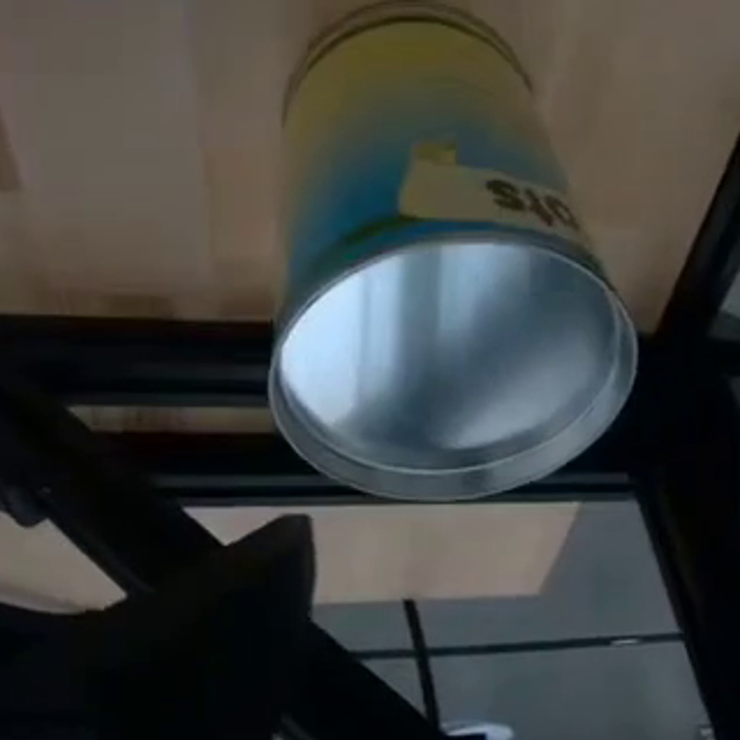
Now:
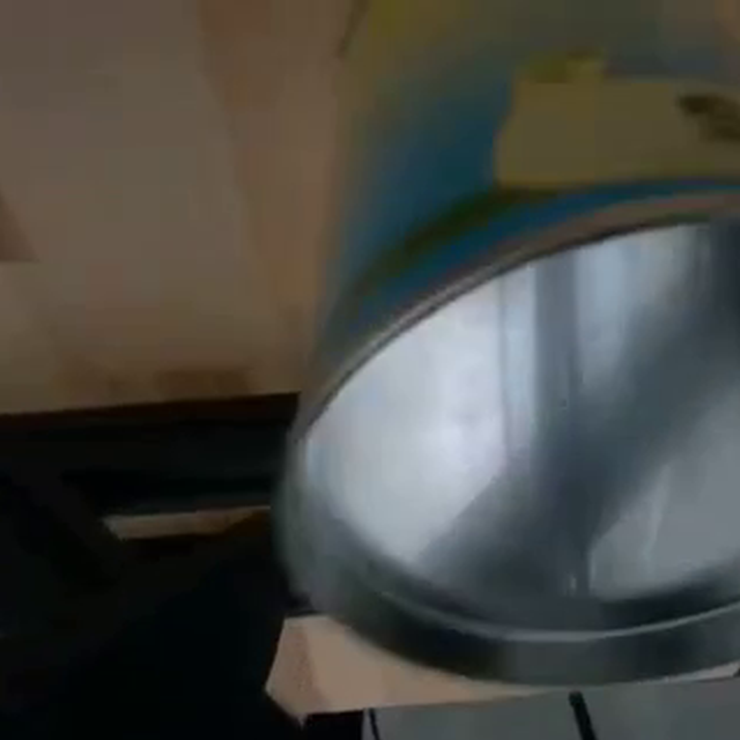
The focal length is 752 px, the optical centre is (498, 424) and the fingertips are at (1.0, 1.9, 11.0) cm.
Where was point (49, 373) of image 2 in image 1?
[14, 285]
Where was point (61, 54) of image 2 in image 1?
[84, 51]
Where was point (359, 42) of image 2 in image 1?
[307, 87]
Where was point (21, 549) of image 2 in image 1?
out of view
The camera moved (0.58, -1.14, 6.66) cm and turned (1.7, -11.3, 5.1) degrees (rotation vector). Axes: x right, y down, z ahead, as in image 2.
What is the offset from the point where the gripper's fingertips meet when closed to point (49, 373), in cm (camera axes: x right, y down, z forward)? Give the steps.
In image 1: (14, 285)
Lens distortion: small
With the camera's turn undone = (14, 285) rotated by (-1.7, 11.3, -5.1) degrees = (196, 353)
Parallax in x = 196 - 49 = 147 px
Pixels from centre = 196 - 498 = -302 px
Depth = (focal length · move right - pixels from centre · move ahead) / parallax = (752 · 0.58 - (-302) · 6.66) / 147 = (436.16 - (-2011.32)) / 147 = 2447.48 / 147 = 16.6 cm
Right of the camera = (x - centre x) · depth / focal length = (49 - 498) · 16.6 / 752 = -9.9 cm
Down from the camera = (y - centre y) · depth / focal length = (373 - 424) · 16.6 / 752 = -1.1 cm
From the fingertips = (right, down, depth) - fingertips = (-9.9, -1.1, 16.6) - (1.0, 1.9, 11.0) = (-10.9, -3.0, 5.6) cm
Between the fingers? no
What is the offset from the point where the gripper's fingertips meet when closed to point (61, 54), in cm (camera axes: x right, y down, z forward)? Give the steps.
In image 1: (84, 51)
Lens distortion: small
With the camera's turn undone = (84, 51) rotated by (-1.7, 11.3, -5.1) degrees = (238, 136)
Parallax in x = 238 - 61 = 177 px
Pixels from centre = 238 - 498 = -260 px
Depth = (focal length · move right - pixels from centre · move ahead) / parallax = (752 · 0.58 - (-260) · 6.66) / 177 = (436.16 - (-1731.6)) / 177 = 2167.76 / 177 = 12.2 cm
Right of the camera = (x - centre x) · depth / focal length = (61 - 498) · 12.2 / 752 = -7.1 cm
Down from the camera = (y - centre y) · depth / focal length = (54 - 424) · 12.2 / 752 = -6.0 cm
From the fingertips = (right, down, depth) - fingertips = (-7.1, -6.0, 12.2) - (1.0, 1.9, 11.0) = (-8.1, -7.9, 1.2) cm
Between the fingers? no
